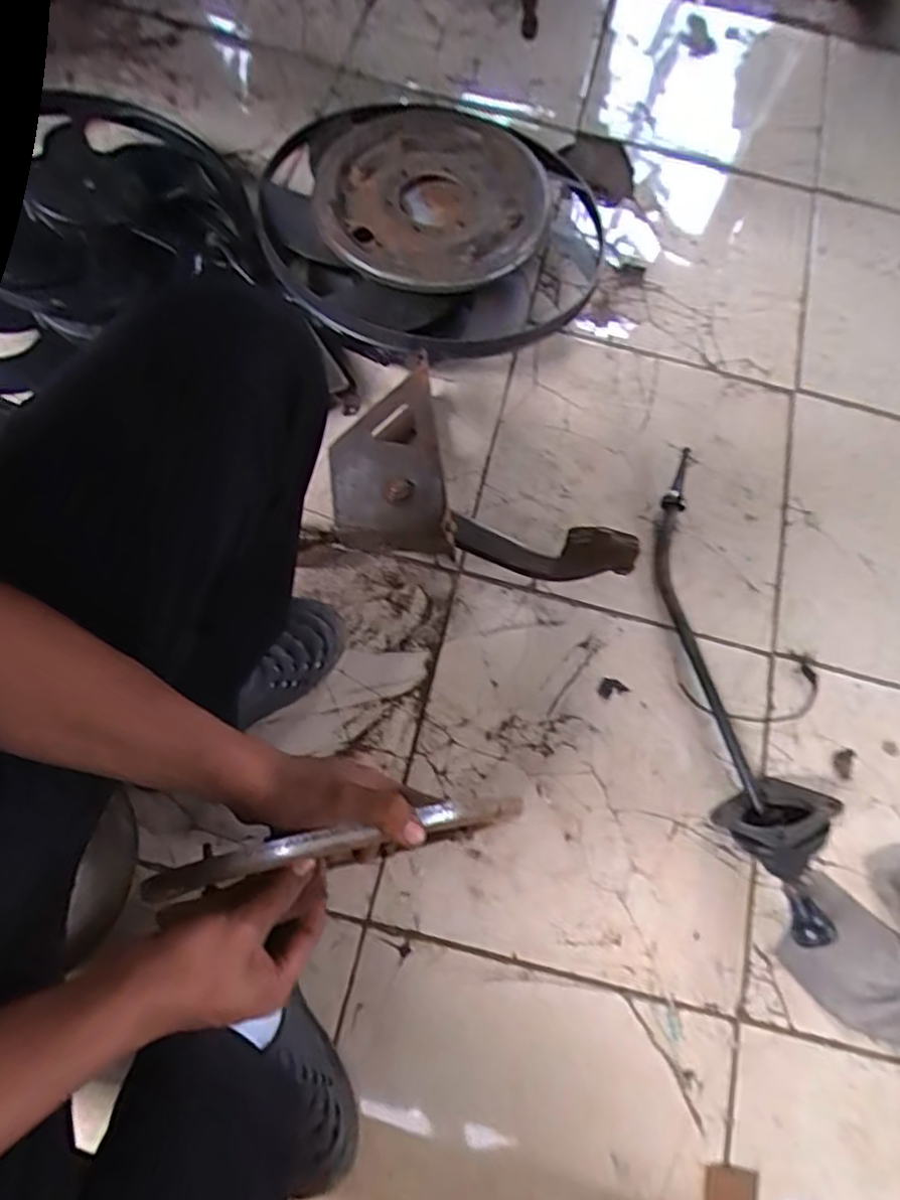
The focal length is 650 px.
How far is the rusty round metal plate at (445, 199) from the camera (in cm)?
81.3
